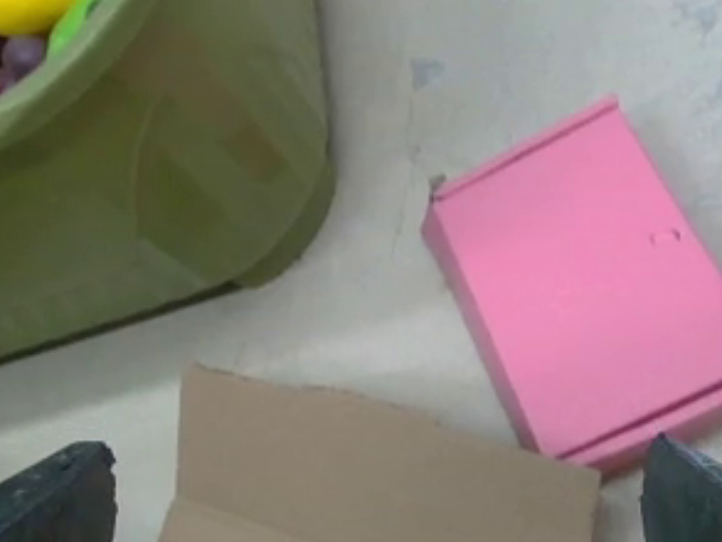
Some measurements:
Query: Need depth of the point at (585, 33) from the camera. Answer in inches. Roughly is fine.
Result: 17
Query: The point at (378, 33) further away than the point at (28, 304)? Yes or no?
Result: yes
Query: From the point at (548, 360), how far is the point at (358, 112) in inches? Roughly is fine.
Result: 7
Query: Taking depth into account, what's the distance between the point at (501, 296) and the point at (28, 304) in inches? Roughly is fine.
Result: 8
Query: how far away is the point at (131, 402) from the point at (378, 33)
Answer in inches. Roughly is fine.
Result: 8
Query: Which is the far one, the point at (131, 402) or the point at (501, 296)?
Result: point at (131, 402)
